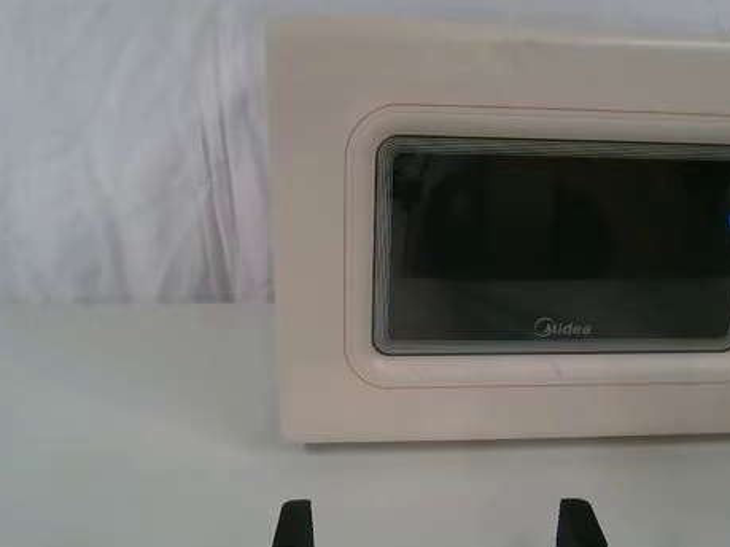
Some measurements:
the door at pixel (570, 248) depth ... 13.8 in.
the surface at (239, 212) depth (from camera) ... 27.0 in.
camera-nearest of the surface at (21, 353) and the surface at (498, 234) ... The surface at (498, 234).
